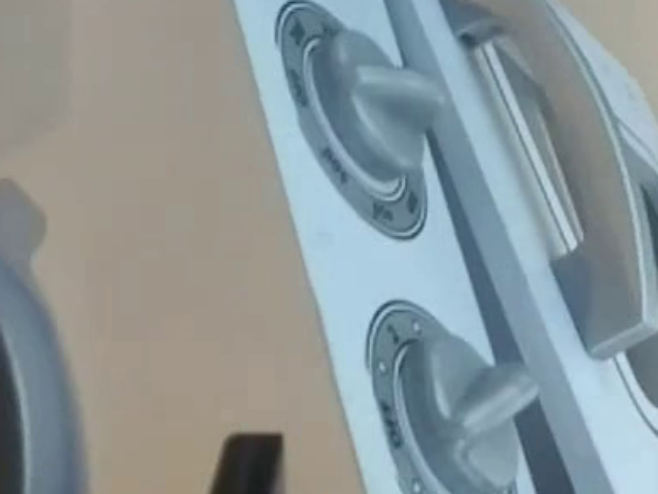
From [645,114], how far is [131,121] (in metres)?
0.371

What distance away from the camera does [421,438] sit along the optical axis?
0.231 metres

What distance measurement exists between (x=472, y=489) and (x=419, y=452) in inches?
0.74

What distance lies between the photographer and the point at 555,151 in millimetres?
326

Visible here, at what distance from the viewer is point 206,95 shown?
0.240 m

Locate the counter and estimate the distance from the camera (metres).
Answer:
[144, 201], 0.243 metres

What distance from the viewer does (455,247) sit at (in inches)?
11.42

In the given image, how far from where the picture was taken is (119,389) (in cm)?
23.7

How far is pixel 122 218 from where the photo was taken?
0.245 metres

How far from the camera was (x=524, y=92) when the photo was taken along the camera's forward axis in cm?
34.2

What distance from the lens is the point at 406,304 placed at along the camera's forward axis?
25.4 cm

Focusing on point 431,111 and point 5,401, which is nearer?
point 5,401

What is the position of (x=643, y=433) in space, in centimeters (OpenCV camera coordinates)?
(8.1, 4.8, 31.6)

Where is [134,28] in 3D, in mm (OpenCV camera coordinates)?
(-39, -44, 253)

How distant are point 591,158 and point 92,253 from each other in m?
0.137
